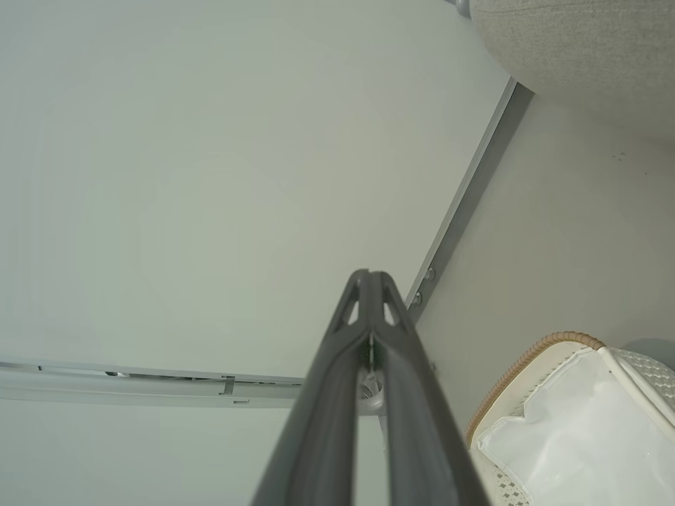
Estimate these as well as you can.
What distance separates the surface at (x=249, y=412) from the surface at (x=43, y=257)?
A: 53.8 cm
B: 102.0 cm
Answer: A
Tell me the distance between the surface at (x=104, y=442) and the surface at (x=125, y=281).
A: 53.6 cm
B: 152.4 cm
C: 31.8 cm
D: 90.4 cm
Answer: C
What's the distance to the surface at (x=668, y=50) from the camera position?
A: 16.3 cm
B: 4.9 cm
C: 29.6 cm
D: 8.9 cm
Answer: A
Would you say the surface at (x=249, y=412) or the surface at (x=43, y=257) is farther from the camera?
A: the surface at (x=43, y=257)
B: the surface at (x=249, y=412)
Answer: B
I'm checking: the surface at (x=125, y=281) further than 190 cm from the camera?
A: No
B: Yes
Answer: A
I need to know: is the surface at (x=185, y=30) nearer the camera than the surface at (x=250, y=372) is?
A: Yes
B: No
Answer: A
Tell me the distance between the camera and the surface at (x=104, y=442).
A: 619.2 cm
B: 298.2 cm
C: 143.6 cm
D: 69.2 cm
Answer: D
